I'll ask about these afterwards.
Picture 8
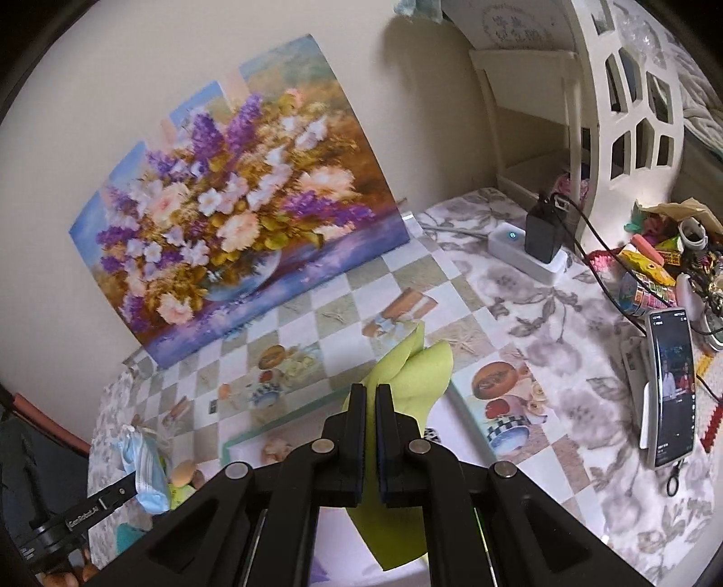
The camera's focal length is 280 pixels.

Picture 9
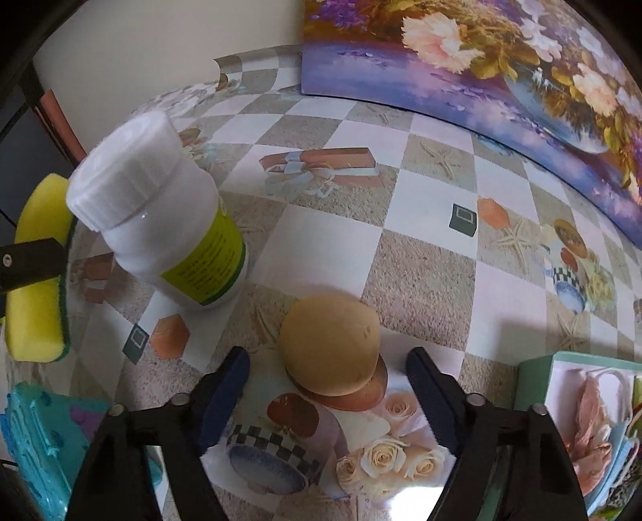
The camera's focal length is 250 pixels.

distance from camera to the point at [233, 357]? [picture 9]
about 9.9 centimetres
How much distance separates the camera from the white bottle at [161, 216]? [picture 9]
about 6.8 centimetres
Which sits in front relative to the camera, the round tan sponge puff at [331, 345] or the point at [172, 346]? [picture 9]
the round tan sponge puff at [331, 345]
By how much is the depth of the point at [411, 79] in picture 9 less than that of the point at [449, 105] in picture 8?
19.8 centimetres
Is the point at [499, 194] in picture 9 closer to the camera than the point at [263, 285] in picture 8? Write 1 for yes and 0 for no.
1
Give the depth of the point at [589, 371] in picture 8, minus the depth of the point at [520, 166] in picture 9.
4.9 centimetres
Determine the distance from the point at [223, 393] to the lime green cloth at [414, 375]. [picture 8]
about 37.1 centimetres
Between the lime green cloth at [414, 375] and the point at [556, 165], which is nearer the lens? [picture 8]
the lime green cloth at [414, 375]
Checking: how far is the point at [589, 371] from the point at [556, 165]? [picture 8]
about 51.3 centimetres
